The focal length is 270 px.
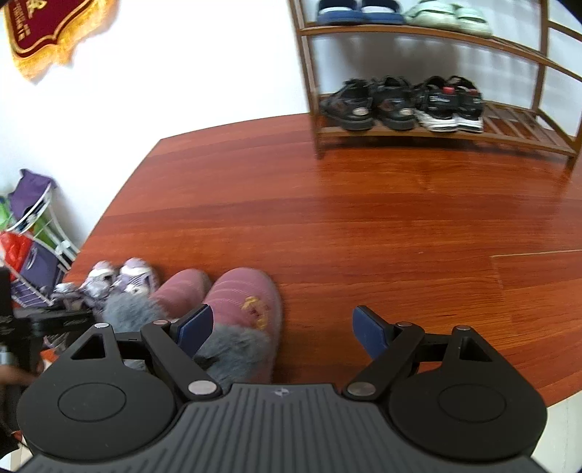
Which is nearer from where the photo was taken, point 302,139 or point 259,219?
point 259,219

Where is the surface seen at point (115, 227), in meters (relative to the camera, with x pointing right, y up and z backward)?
(-0.355, 0.033, -0.495)

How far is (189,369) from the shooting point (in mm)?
63

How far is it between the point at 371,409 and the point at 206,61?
75.4cm

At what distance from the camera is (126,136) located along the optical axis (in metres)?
0.756

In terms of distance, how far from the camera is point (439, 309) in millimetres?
271

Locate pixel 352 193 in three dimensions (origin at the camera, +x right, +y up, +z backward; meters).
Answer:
(0.112, 0.081, -0.424)

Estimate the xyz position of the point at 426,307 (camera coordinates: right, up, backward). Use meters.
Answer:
(0.166, -0.075, -0.276)

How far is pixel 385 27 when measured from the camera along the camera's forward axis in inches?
11.46

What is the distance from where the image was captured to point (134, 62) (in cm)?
55.3

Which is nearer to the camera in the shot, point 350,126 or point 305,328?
point 305,328

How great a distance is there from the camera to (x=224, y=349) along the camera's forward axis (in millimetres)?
192

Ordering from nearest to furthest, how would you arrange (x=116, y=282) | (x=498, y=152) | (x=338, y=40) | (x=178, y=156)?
(x=116, y=282), (x=498, y=152), (x=338, y=40), (x=178, y=156)

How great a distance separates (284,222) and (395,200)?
0.582 feet

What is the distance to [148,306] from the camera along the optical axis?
8.52 inches

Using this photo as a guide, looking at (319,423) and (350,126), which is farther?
(350,126)

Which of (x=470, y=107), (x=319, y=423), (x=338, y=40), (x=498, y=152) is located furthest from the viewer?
(x=338, y=40)

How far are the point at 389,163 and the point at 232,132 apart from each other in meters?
0.406

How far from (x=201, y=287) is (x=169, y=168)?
0.416m

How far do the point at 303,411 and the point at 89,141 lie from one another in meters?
1.103

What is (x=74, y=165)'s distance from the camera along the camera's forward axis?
0.854 meters

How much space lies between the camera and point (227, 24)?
483mm

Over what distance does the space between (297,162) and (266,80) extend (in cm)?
28.2
